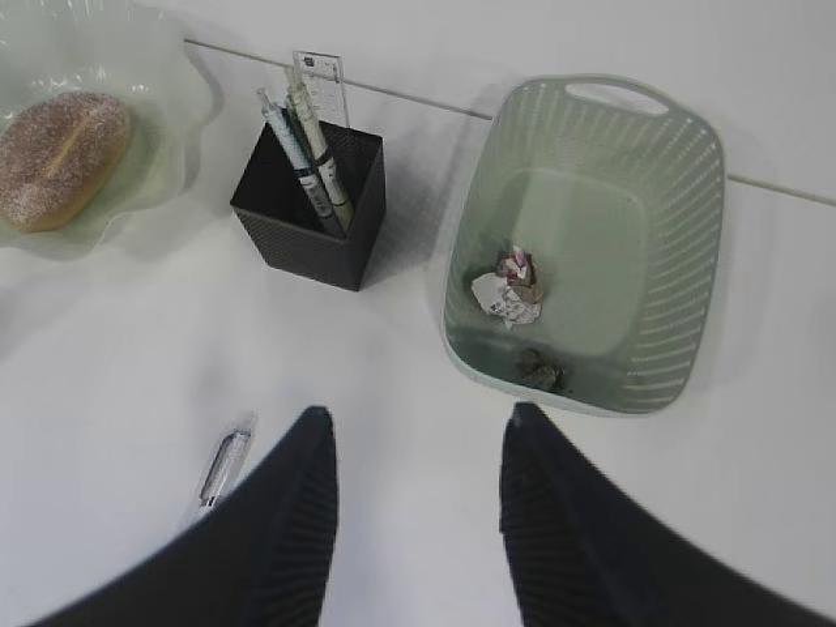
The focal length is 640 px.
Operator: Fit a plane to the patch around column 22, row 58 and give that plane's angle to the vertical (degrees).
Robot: approx. 30°
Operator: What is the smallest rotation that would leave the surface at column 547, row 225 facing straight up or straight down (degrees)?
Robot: approx. 0°
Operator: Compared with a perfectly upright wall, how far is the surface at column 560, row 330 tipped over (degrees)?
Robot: approx. 90°
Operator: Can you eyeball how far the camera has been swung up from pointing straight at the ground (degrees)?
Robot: approx. 15°
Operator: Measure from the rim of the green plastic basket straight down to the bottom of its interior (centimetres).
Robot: approx. 8.5 centimeters
